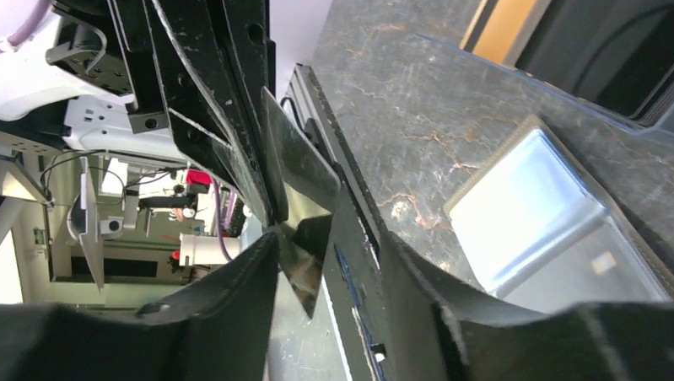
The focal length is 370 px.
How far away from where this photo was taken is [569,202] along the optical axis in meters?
0.221

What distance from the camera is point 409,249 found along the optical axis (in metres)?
0.121

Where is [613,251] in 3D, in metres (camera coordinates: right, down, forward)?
(0.148, 0.033, 0.195)

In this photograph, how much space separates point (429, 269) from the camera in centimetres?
10.1

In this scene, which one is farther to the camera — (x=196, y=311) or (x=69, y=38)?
(x=69, y=38)

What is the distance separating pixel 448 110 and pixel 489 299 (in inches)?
11.09

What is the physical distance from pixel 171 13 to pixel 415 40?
0.312m

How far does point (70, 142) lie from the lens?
439mm

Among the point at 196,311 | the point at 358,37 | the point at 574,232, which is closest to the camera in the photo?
the point at 196,311

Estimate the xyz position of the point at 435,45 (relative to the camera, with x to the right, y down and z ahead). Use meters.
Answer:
(0.098, -0.144, 0.365)

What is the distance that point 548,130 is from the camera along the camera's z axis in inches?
9.52

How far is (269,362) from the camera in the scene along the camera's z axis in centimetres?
67.6

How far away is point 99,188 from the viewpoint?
2.751ft

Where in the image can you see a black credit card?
[301,182]

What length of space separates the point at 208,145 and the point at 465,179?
0.209m

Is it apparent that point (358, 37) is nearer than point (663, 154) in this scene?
No

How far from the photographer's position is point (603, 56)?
0.217 m

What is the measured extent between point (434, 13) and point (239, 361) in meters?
0.386
